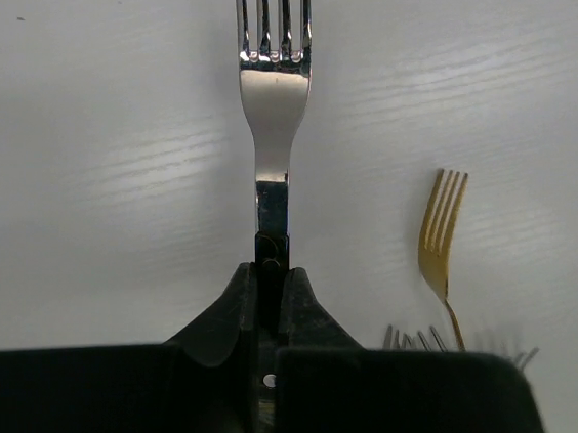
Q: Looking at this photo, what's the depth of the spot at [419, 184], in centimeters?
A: About 17.5 cm from the camera.
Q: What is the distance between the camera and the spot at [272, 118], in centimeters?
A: Around 13.3 cm.
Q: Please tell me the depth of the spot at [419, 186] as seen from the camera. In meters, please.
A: 0.176 m or so.
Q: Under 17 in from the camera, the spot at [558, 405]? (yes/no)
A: Yes
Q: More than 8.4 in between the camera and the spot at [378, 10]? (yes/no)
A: No
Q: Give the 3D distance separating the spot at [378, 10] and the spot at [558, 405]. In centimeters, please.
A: Somewhere around 22.2 cm.
